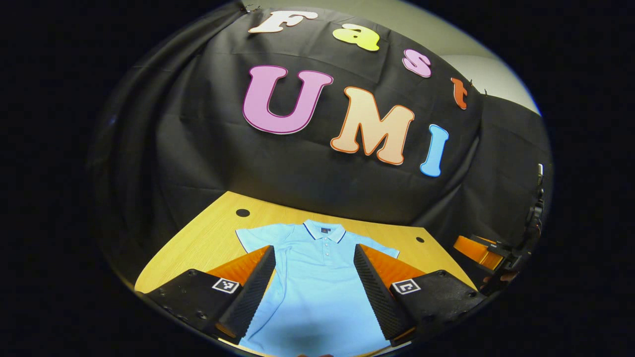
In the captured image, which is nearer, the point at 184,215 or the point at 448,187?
the point at 184,215

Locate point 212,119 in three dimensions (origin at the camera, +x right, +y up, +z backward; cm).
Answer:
(-43.4, 29.5, -50.0)

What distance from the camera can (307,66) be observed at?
44.7 centimetres

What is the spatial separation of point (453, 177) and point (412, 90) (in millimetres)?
566

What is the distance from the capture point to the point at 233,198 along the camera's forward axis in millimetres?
597

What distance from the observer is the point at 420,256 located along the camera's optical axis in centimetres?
45.6

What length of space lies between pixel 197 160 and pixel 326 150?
56.4cm

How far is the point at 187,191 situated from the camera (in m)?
0.556

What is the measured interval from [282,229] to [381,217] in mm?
463

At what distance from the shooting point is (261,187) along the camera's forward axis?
629 mm

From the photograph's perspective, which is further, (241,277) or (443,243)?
(443,243)

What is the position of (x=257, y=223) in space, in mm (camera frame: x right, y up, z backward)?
(-204, -161, -494)

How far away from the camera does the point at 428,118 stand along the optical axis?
1.779 ft

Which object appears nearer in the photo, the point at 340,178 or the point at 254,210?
the point at 254,210

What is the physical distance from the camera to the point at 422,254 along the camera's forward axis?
0.465 m

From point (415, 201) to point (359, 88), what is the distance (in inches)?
24.91

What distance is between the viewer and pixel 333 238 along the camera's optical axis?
0.510 meters

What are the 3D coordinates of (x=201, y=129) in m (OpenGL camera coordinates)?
(-0.495, 0.255, -0.511)

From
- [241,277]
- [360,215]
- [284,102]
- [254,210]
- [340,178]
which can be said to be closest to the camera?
[241,277]

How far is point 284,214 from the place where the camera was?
1.939 ft

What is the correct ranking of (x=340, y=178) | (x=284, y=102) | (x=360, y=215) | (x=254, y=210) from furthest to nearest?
(x=360, y=215), (x=340, y=178), (x=254, y=210), (x=284, y=102)

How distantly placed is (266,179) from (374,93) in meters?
0.586

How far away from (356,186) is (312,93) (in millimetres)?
444
